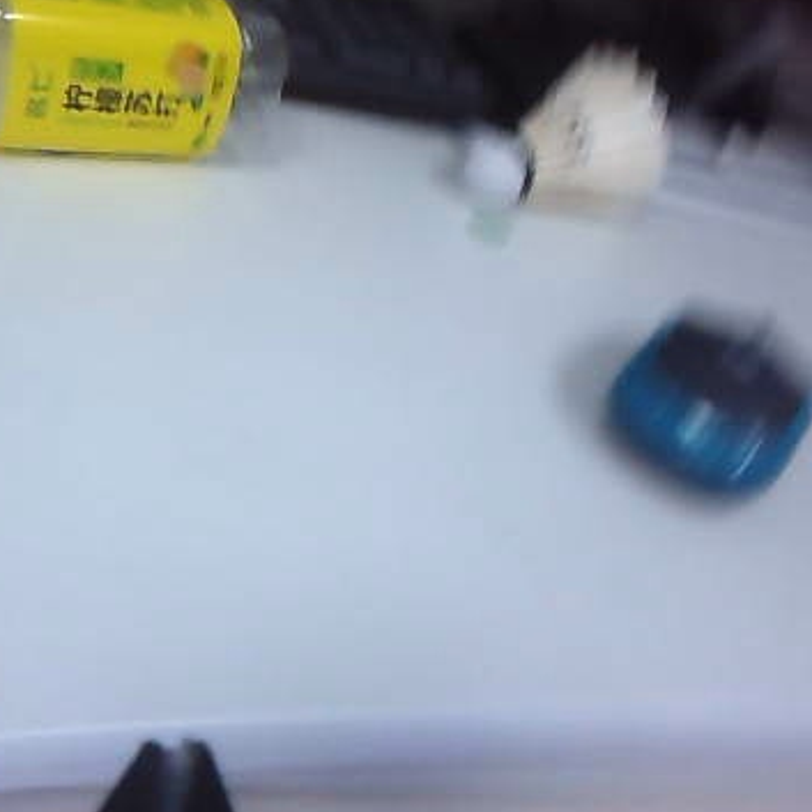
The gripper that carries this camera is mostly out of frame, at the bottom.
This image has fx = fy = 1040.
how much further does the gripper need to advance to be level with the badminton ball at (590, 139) 37.3 centimetres.
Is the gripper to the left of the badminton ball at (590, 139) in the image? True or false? True.
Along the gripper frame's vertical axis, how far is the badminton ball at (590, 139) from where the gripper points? Down by 5.7 centimetres.
